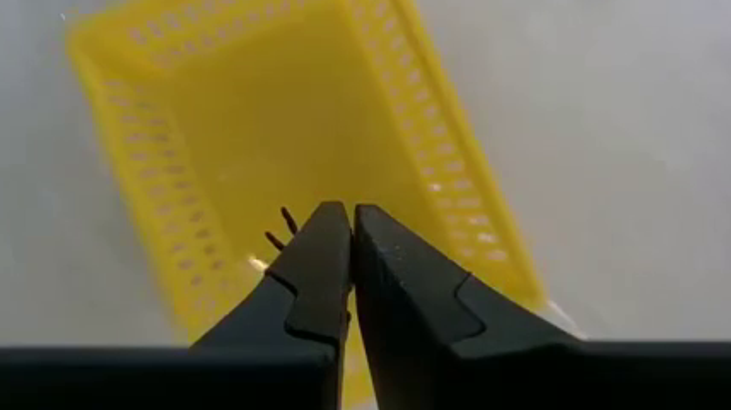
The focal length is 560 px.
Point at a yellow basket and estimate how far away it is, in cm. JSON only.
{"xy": [270, 93], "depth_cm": 23.8}
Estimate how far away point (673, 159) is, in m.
0.240
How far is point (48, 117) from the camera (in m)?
0.239
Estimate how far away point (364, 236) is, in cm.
9.0
